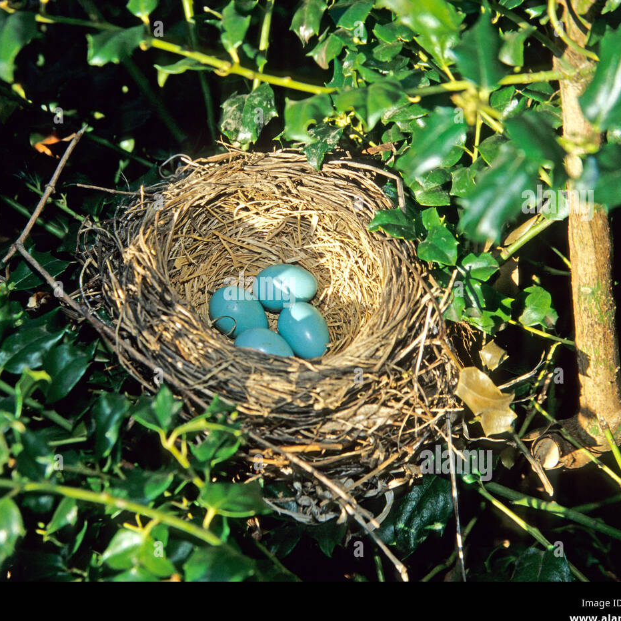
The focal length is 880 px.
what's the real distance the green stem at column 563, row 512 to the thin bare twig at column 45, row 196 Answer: About 11 inches.
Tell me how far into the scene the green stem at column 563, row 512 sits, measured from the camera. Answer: About 15 inches.
